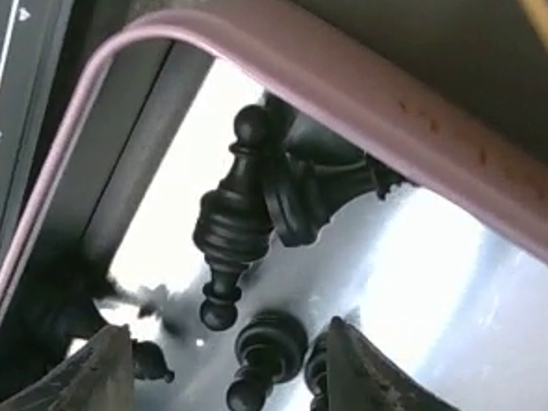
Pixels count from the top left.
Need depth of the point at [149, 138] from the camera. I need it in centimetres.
20.8cm
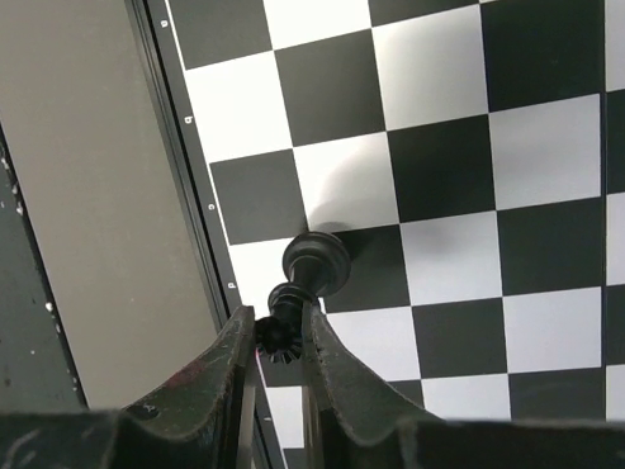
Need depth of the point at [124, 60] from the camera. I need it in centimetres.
20.9cm
